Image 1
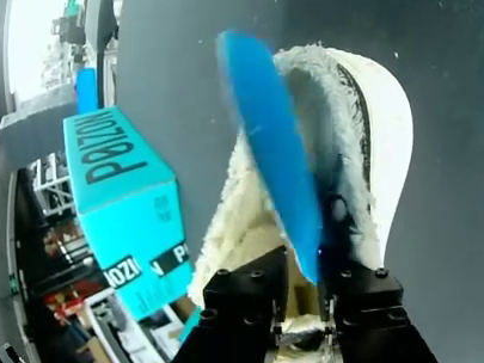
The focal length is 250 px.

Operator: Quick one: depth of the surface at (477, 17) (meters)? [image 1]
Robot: 0.056 m
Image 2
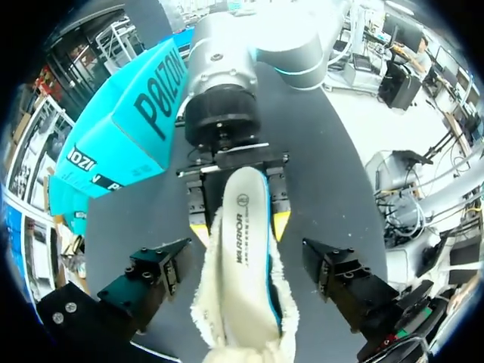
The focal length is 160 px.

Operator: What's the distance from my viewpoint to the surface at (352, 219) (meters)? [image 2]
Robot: 0.192 m
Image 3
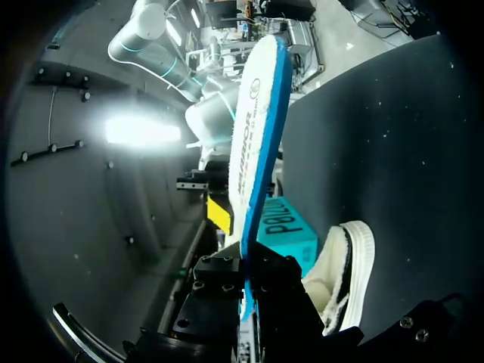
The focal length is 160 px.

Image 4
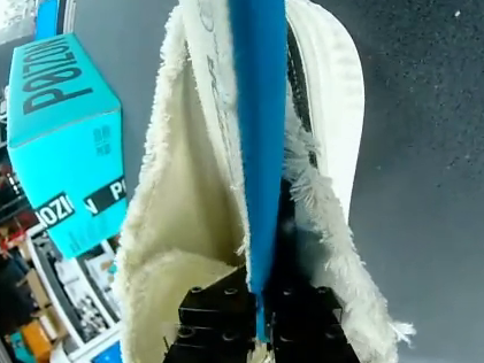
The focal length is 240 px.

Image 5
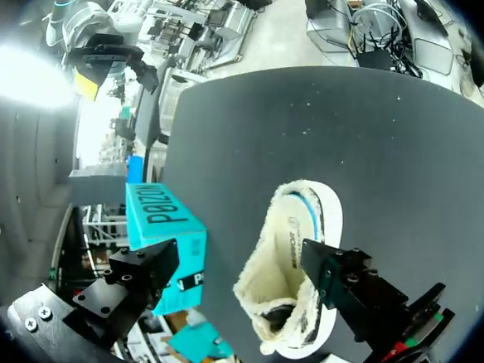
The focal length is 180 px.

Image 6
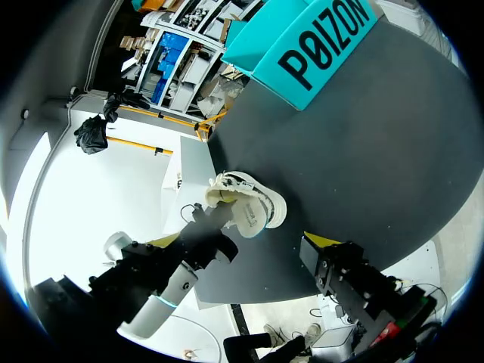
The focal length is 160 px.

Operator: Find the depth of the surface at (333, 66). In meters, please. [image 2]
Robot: 1.334 m
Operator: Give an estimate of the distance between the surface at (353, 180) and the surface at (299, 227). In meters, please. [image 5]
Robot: 0.082 m
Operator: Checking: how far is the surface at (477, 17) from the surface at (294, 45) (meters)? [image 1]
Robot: 0.113 m
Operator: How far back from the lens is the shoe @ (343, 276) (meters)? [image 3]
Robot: 0.160 m
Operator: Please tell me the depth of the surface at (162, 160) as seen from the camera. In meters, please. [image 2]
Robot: 0.254 m
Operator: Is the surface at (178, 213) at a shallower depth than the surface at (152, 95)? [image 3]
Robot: no
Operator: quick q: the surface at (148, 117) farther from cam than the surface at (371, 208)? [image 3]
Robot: yes
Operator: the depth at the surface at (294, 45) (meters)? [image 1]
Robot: 0.144 m
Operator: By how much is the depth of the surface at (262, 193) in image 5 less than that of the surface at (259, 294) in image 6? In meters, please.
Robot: 0.052 m
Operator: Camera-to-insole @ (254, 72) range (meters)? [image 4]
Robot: 0.049 m
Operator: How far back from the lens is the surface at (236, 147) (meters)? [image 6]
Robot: 0.514 m
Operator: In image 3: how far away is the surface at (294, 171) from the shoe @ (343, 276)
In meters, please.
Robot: 0.421 m
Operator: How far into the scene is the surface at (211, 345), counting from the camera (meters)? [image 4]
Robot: 0.063 m
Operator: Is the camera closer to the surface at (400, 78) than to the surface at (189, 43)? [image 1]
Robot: yes
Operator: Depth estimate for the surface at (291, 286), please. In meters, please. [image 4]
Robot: 0.088 m
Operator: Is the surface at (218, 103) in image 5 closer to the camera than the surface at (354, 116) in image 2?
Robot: yes
